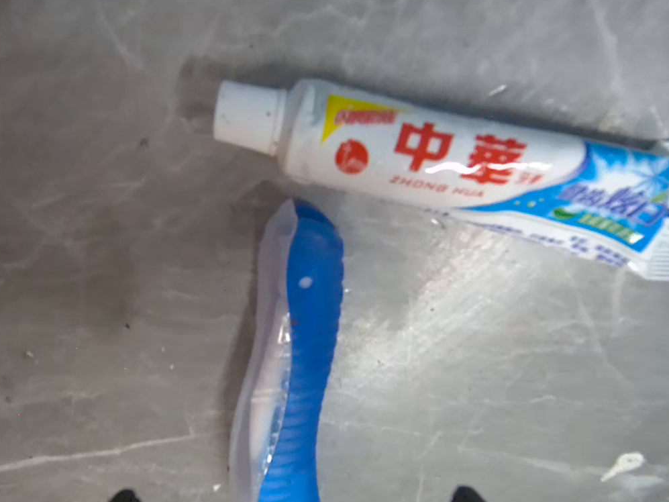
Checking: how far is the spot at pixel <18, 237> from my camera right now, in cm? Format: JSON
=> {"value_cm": 10.8}
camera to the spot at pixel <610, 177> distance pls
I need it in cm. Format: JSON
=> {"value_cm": 9.4}
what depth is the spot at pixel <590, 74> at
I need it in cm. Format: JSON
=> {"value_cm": 10.0}
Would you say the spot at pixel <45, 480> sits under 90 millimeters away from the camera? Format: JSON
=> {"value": false}
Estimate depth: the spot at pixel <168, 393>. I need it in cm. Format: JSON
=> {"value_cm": 12.9}
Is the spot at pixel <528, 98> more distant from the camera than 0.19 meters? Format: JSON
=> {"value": false}
